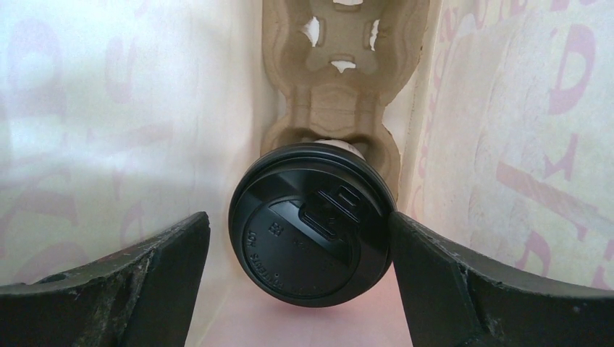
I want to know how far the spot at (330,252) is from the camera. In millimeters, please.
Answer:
It's 152 mm away.
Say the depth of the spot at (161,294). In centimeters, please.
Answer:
9.8 cm, roughly.
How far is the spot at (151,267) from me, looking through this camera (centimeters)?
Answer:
Maybe 9.1 cm.
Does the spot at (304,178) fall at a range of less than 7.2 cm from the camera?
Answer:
no
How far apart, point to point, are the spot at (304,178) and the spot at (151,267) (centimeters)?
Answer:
It's about 7.5 cm.
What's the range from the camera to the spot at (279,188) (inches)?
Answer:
Looks like 5.8 in.
